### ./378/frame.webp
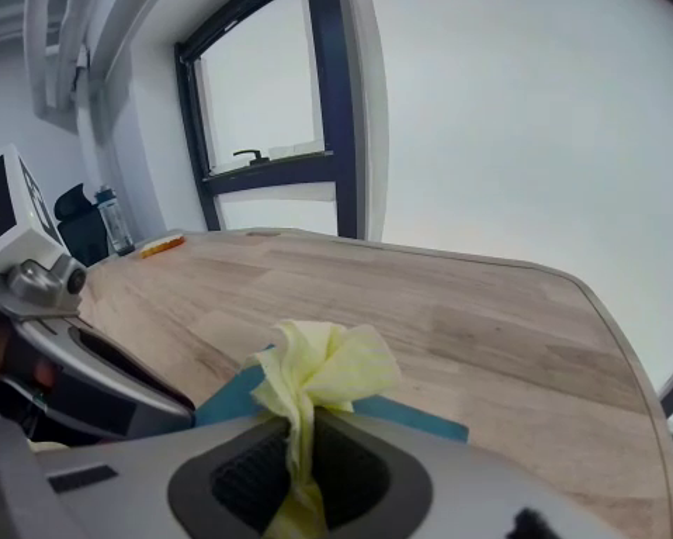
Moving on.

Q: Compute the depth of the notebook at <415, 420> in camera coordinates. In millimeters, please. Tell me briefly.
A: Maybe 95mm.
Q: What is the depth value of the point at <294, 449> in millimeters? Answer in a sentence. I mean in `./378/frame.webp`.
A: The depth is 74mm.
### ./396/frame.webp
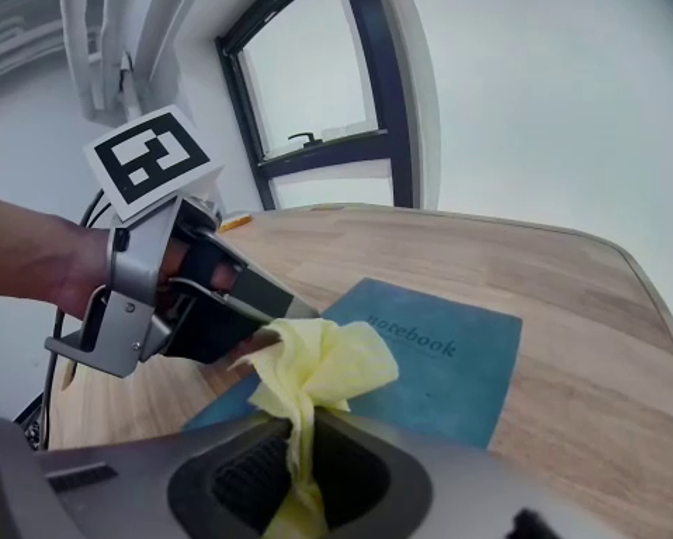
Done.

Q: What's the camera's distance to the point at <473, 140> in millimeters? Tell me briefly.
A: Roughly 623mm from the viewpoint.
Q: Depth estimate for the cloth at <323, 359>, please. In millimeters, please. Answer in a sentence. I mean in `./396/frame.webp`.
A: The cloth at <323, 359> sits about 104mm away.
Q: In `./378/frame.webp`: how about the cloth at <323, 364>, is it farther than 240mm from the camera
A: no
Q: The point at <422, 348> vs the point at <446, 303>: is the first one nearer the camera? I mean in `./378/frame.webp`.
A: yes
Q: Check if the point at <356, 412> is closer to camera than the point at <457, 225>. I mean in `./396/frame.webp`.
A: yes
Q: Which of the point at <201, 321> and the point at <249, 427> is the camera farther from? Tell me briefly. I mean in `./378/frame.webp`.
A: Farther: the point at <201, 321>
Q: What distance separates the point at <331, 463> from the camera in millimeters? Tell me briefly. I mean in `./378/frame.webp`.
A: Roughly 68mm from the viewpoint.
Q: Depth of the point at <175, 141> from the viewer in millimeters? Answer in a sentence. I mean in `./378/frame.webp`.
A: I'd say 918mm.
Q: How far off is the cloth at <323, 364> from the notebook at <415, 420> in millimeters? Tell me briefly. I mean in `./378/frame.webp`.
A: Roughly 59mm in a straight line.
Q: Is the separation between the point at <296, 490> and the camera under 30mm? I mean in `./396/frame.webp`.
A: no
